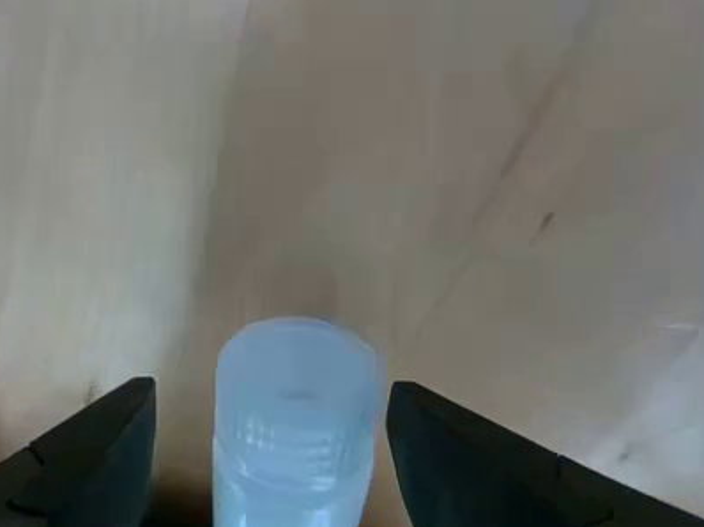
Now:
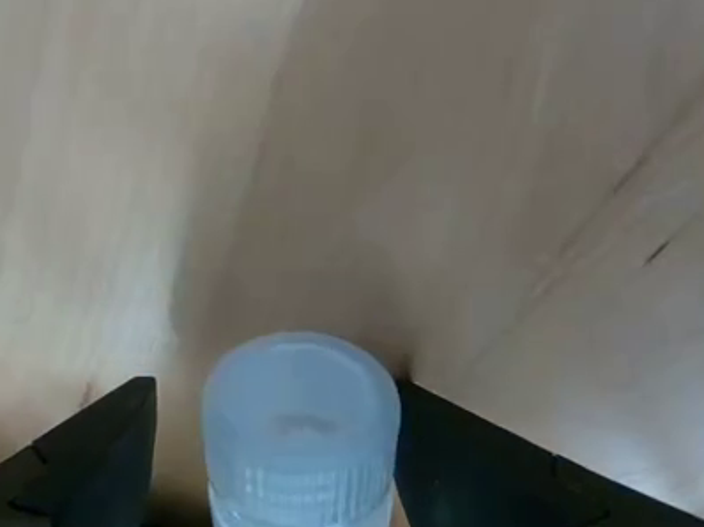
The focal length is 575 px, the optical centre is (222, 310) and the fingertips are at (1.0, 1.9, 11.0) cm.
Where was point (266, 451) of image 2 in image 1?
[271, 415]
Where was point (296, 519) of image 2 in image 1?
[296, 470]
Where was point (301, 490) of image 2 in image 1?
[304, 444]
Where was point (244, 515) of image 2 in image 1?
[250, 469]
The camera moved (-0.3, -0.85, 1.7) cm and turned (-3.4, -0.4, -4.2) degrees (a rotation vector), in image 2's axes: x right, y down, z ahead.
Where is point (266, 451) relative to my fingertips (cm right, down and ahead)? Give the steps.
Match in image 1: (271, 415)
Lens distortion: small
Corrected for the turn = (271, 415) rotated by (3.4, 0.4, 4.2) degrees = (268, 384)
Shift in y = 384 - 451 = -67 px
Pixels from centre = 384 - 310 = 74 px
Depth = (focal length · move down - pixels from centre · move ahead) / shift = (575 · (-0.85) - 74 · 1.7) / (-67) = (-488.75 - 125.8) / (-67) = -614.55 / (-67) = 9.2 cm
Right of the camera = (x - centre x) · depth / focal length = (266 - 222) · 9.2 / 575 = 0.7 cm
Down from the camera = (y - centre y) · depth / focal length = (451 - 310) · 9.2 / 575 = 2.3 cm
From the fingertips = (right, down, depth) - fingertips = (0.7, 2.3, 9.2) - (1.0, 1.9, 11.0) = (-0.3, 0.4, -1.8) cm
Between the fingers? yes
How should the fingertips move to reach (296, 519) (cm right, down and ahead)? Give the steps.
Match in image 1: (296, 470)
Lens distortion: small
Corrected for the turn = (296, 470) rotated by (3.4, 0.4, 4.2) degrees = (288, 439)
Shift in y = 439 - 519 = -80 px
Pixels from centre = 439 - 310 = 129 px
Depth = (focal length · move down - pixels from centre · move ahead) / shift = (575 · (-0.85) - 129 · 1.7) / (-80) = (-488.75 - 219.3) / (-80) = -708.05 / (-80) = 8.9 cm
Right of the camera = (x - centre x) · depth / focal length = (296 - 222) · 8.9 / 575 = 1.1 cm
Down from the camera = (y - centre y) · depth / focal length = (519 - 310) · 8.9 / 575 = 3.2 cm
From the fingertips = (right, down, depth) - fingertips = (1.1, 3.2, 8.9) - (1.0, 1.9, 11.0) = (0.1, 1.3, -2.1) cm
Between the fingers? yes
